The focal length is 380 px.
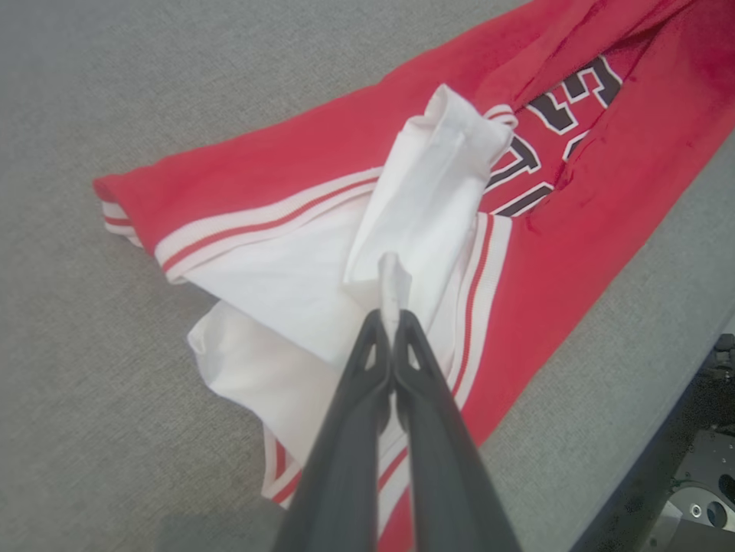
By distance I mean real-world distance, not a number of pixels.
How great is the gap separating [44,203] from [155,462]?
0.135 metres

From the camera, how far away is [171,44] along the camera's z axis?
0.775 ft

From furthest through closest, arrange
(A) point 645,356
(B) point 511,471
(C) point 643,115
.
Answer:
(C) point 643,115
(A) point 645,356
(B) point 511,471

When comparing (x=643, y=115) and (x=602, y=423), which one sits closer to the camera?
(x=602, y=423)

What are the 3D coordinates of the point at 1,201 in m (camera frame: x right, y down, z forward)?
(-0.175, -0.036, 0.188)

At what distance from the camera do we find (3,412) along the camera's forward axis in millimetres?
152

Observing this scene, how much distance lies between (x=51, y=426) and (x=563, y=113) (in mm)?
290

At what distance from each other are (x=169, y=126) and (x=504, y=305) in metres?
0.199

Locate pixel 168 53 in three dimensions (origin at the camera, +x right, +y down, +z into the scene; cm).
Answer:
(-11.7, -13.2, 23.3)

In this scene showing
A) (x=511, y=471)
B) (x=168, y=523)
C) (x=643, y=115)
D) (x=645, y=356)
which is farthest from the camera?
(x=643, y=115)

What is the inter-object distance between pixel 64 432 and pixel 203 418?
0.052 m

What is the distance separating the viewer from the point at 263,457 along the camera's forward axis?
0.155 m

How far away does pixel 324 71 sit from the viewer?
23.8 centimetres

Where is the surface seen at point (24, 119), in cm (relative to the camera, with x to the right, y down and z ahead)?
(-18.0, -8.2, 20.8)

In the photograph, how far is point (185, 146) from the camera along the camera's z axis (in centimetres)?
20.7

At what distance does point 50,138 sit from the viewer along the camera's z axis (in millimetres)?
204

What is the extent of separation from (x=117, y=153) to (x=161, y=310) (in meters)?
0.091

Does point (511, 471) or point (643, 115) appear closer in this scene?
point (511, 471)

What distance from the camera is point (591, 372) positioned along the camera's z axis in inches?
7.27

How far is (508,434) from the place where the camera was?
0.561ft

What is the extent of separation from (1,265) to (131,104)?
10.4cm

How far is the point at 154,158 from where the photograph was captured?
20.3cm
